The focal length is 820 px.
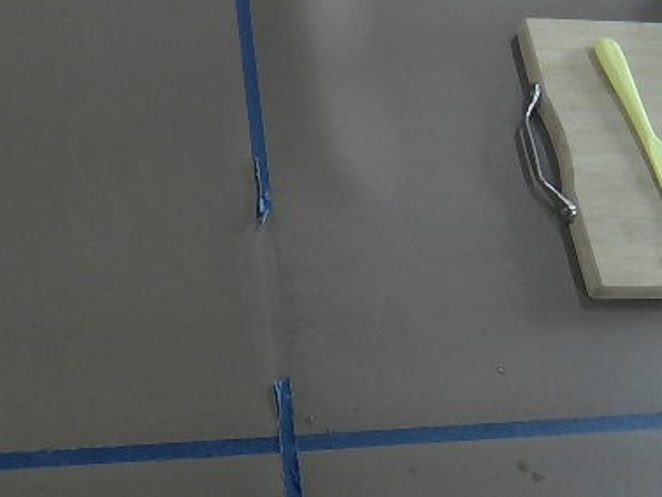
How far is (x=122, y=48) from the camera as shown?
1.926ft

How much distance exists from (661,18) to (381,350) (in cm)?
39.3

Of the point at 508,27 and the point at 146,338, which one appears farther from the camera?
the point at 508,27

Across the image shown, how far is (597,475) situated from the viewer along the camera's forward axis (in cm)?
48.8

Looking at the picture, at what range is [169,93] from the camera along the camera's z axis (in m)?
0.575

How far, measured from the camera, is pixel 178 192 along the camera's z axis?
0.535m

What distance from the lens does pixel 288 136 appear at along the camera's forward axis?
575mm

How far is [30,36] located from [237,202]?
0.194 meters

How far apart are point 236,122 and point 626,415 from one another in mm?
321

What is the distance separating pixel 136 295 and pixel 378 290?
0.501ft

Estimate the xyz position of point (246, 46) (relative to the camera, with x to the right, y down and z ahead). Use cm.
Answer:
(-6.2, -14.7, 60.9)

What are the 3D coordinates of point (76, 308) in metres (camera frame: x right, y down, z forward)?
(-0.152, 0.035, 0.481)

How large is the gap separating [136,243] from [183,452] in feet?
0.455

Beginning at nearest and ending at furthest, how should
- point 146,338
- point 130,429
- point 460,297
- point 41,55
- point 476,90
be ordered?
point 130,429, point 146,338, point 460,297, point 41,55, point 476,90

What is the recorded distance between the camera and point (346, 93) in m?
0.604

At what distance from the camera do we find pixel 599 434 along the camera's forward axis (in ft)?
1.647

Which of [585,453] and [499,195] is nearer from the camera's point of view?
[585,453]

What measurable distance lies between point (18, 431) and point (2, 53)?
0.892 ft

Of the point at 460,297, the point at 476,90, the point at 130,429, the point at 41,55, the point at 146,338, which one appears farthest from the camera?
the point at 476,90

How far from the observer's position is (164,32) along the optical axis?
0.602 m

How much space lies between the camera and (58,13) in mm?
592

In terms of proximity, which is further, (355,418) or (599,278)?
(599,278)

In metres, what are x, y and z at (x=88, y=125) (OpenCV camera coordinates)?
(-0.162, -0.082, 0.549)
